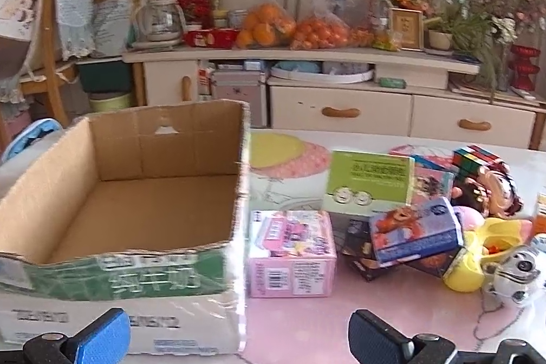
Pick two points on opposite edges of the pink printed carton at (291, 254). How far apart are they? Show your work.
Real size ~ 7.8 cm
Edge pixels: (291, 210), (291, 297)
Size in pixels = 297 - 210 = 87 px
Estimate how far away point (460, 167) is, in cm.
44.6
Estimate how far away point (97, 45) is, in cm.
165.9
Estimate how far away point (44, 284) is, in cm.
23.2
